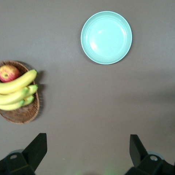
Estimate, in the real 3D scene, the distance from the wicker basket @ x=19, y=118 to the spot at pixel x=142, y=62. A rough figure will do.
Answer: Straight line: 59 cm.
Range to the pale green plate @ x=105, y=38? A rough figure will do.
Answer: 56 cm or so.
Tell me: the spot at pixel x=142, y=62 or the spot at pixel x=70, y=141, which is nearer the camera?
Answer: The spot at pixel x=142, y=62 is in front.
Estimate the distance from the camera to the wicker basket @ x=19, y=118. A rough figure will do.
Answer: It's about 65 cm away.
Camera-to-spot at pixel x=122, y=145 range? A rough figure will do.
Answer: Approximately 64 cm.
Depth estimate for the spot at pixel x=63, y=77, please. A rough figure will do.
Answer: It's 62 cm away.
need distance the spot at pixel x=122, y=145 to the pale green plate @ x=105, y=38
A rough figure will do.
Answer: Best guess: 48 cm.
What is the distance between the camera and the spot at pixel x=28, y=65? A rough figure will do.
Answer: Somewhere near 62 cm.
